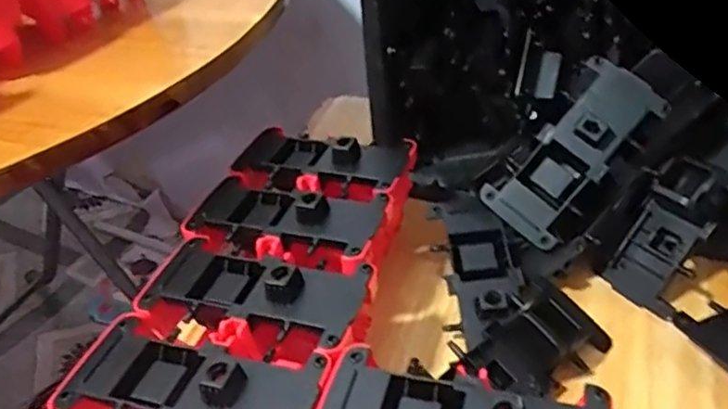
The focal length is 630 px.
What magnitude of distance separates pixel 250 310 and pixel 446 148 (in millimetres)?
325

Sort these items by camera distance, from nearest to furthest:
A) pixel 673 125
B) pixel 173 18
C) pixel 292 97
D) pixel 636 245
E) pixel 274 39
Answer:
pixel 673 125
pixel 636 245
pixel 173 18
pixel 274 39
pixel 292 97

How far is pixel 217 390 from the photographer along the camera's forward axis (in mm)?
348

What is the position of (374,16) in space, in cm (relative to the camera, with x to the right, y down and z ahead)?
(0.9, -16.5, 55.2)

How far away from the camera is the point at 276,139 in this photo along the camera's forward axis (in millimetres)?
590

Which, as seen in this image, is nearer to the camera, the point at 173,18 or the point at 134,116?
the point at 134,116

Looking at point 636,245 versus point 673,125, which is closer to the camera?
point 673,125

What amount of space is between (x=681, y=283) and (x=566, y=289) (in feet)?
0.312

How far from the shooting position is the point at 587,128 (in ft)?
1.629

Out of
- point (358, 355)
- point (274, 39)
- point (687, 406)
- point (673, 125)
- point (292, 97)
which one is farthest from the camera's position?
point (292, 97)

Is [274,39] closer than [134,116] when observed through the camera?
No

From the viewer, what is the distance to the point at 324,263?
1.469 ft

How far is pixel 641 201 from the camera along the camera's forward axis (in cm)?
50.4

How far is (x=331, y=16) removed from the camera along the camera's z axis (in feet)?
3.640

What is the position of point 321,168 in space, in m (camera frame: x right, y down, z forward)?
(-0.037, -0.031, 0.549)

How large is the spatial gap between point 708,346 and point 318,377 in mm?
263

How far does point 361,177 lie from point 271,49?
2.386ft

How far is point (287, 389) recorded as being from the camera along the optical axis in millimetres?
362

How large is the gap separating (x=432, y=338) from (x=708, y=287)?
229 mm

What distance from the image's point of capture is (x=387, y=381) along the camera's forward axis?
358mm

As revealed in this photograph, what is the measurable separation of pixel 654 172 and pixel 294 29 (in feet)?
2.560

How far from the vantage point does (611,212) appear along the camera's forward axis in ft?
1.657

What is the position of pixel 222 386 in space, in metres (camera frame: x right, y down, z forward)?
(-0.078, 0.101, 0.349)
